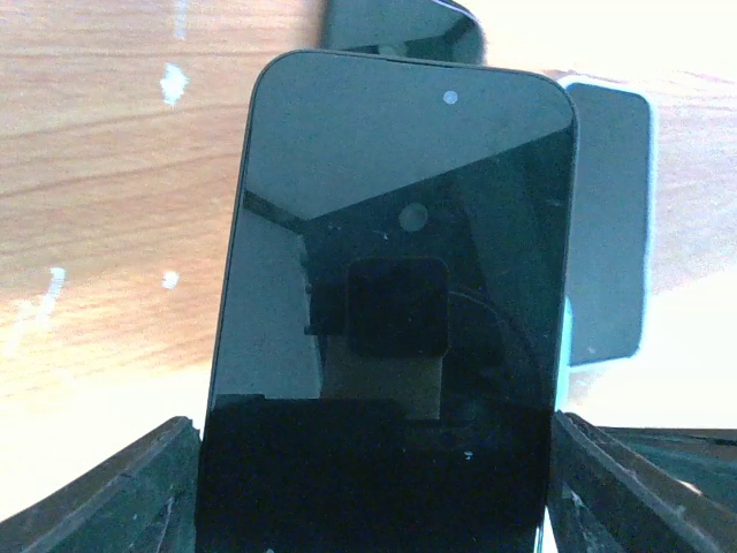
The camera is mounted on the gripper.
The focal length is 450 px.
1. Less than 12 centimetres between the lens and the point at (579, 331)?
No
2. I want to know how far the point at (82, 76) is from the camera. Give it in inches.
5.9 inches
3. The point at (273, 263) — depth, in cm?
9.0 centimetres
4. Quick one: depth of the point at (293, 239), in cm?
9.0 centimetres
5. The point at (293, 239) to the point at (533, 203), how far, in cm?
4.9 centimetres
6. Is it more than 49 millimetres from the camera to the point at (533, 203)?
Yes
